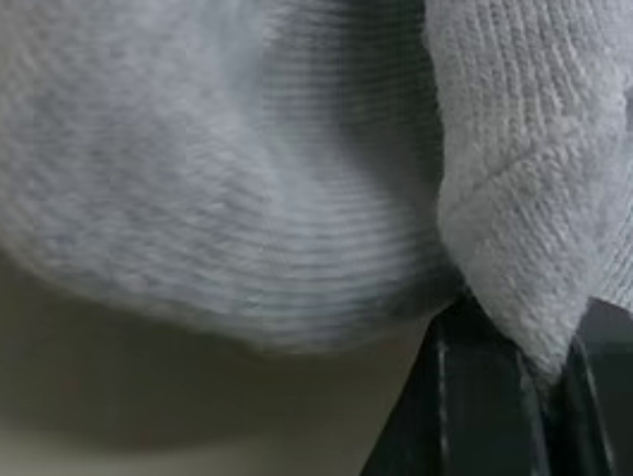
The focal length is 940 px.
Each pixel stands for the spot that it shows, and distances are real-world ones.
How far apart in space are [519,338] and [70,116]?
0.04 metres

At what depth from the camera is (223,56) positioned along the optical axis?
0.244 feet

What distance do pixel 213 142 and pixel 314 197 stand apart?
11 mm

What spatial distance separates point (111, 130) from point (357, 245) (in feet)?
0.07

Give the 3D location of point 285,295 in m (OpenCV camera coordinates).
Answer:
(-0.002, 0.004, 0.074)

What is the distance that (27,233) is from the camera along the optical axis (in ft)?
0.22

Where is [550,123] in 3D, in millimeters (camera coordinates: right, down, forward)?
(18, -9, 72)

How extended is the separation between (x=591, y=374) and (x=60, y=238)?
39 millimetres

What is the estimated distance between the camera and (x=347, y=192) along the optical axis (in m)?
0.08

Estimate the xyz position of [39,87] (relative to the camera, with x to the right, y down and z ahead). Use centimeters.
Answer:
(-1.9, -1.0, 6.6)

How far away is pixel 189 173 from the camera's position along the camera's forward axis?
69 mm

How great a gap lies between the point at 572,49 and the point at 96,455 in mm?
53

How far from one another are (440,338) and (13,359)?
0.04 m

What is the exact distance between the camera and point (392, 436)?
67mm

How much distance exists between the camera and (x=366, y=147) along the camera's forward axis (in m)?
0.09

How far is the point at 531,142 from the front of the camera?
0.07 m

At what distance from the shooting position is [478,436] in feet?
0.21

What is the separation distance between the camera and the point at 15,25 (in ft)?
0.22
